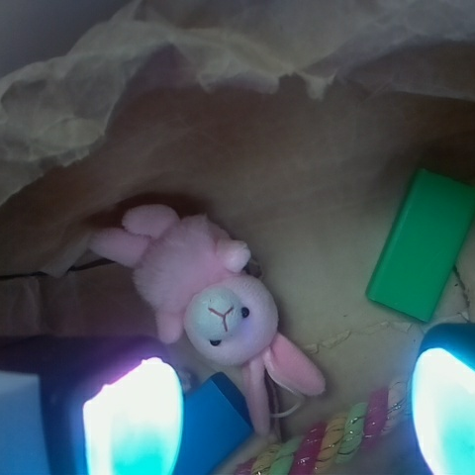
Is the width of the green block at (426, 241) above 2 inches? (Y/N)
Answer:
N
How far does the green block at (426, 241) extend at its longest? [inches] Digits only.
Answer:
2.3
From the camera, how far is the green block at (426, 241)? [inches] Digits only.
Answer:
5.3
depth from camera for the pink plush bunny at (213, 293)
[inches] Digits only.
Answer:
4.6
